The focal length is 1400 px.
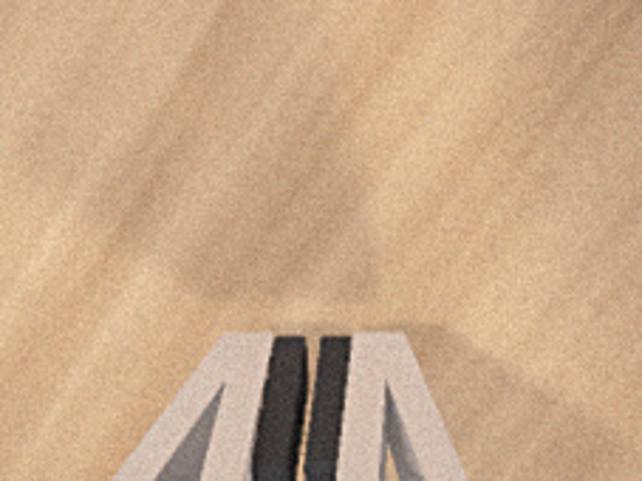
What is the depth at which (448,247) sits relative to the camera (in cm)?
10.7

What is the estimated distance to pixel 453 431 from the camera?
116 millimetres

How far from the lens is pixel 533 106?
0.101 metres

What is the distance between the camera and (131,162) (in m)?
0.106

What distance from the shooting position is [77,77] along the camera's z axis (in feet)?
0.337

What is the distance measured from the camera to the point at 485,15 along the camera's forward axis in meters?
0.098
